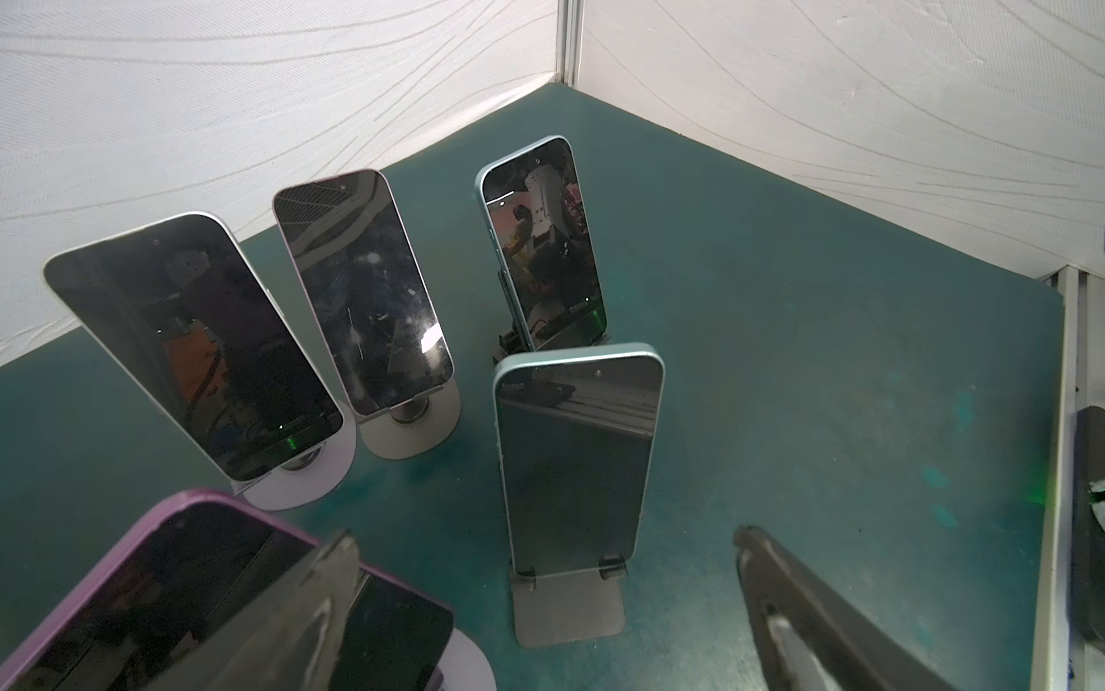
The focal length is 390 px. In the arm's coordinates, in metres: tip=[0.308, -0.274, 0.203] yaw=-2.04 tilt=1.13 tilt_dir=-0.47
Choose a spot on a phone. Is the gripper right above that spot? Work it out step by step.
Phone: pixel (527, 185)
Where the gripper would land: (537, 616)
Offset right in the image ≈ -0.009 m
Offset up in the image ≈ 0.190 m
Image right, in the arm's axes = (cos(yaw), sin(yaw)) = (cos(-2.04), sin(-2.04)) = (-0.452, -0.892)
Image up, in the arm's axes = (-sin(yaw), cos(yaw)) = (0.892, -0.452)
Move = offset right × image right + offset up × image up = -0.009 × (-0.452, -0.892) + 0.190 × (0.892, -0.452) = (0.174, -0.078) m
Goal = tip + move = (0.308, -0.274) + (0.174, -0.078) = (0.482, -0.352) m
Length of the move = √(0.174² + (-0.078)²) = 0.191 m
Lined up (within 0.02 m)? 0.191 ≥ 0.02, so no
